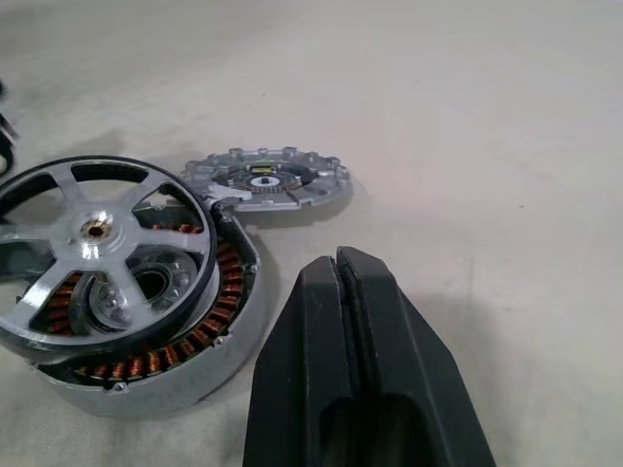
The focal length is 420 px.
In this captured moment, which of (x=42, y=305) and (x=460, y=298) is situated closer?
(x=42, y=305)

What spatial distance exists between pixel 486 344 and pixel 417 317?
90mm

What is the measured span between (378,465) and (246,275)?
83 mm

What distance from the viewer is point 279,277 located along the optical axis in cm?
16.6

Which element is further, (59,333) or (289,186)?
(289,186)

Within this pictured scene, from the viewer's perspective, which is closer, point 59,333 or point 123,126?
point 59,333

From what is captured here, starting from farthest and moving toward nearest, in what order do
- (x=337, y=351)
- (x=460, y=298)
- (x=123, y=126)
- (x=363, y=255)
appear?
(x=123, y=126) → (x=460, y=298) → (x=363, y=255) → (x=337, y=351)

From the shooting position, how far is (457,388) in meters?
0.06

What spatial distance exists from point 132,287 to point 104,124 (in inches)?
7.31

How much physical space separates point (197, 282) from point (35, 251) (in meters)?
0.05

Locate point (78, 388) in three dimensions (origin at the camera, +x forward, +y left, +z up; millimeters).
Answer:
(107, 62, -41)

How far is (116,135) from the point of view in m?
0.25

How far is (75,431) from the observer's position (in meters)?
0.12

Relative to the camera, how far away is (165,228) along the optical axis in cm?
14.4

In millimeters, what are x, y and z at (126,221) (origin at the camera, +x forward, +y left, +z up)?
(127, 57, 4)

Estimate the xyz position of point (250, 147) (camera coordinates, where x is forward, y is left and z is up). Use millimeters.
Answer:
(241, 35, 50)

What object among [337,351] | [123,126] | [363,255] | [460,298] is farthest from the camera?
[123,126]

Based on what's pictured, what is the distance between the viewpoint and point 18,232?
0.384 feet

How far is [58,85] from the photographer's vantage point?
1.006 ft

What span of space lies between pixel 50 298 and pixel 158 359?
37 millimetres

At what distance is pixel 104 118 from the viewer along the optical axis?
266 mm

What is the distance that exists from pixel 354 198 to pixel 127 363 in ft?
0.42

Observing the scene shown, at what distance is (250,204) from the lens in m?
0.16
